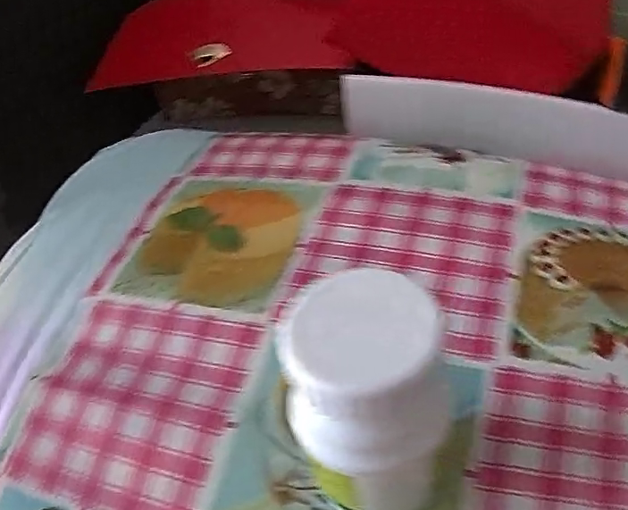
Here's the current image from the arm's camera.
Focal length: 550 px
Of the surface at (542, 117) and the white bottle located at (367, 390), the one with the larger depth is the surface at (542, 117).
Comparing how far the counter located at (590, 448) and the surface at (210, 251) are from the camera, the farther is the surface at (210, 251).
Measured in 3D, the distance from the surface at (542, 117) to the counter located at (590, 448) is 27.0 cm.
The camera depth at the surface at (609, 305) is 27.0 cm.
A straight line from the white bottle located at (367, 390) to the surface at (609, 305) would be 19.3 cm long.
Subtracting the depth of the surface at (262, 405) from that of the surface at (489, 212) gives 7.2 cm.
The surface at (262, 405) and the surface at (330, 315) sit about 11.4 cm from each other.
